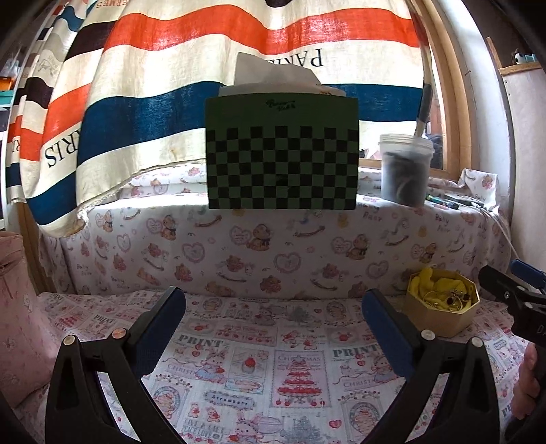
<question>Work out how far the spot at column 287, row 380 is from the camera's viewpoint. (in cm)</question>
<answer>around 15.9 centimetres</answer>
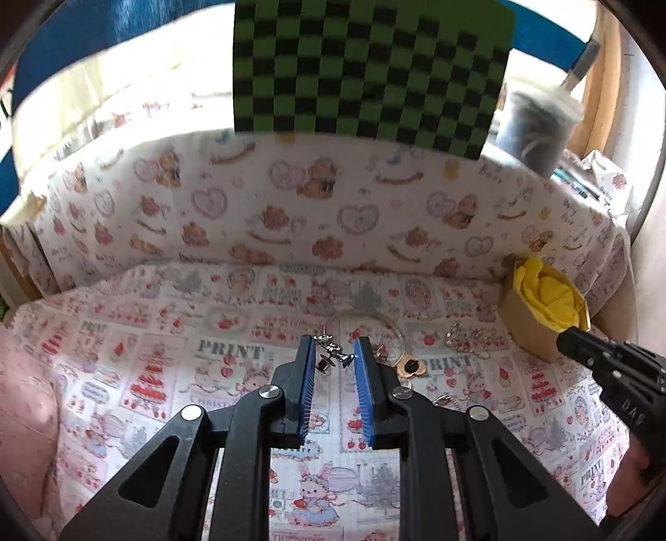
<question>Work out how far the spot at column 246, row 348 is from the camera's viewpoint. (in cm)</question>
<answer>around 18.2 centimetres</answer>
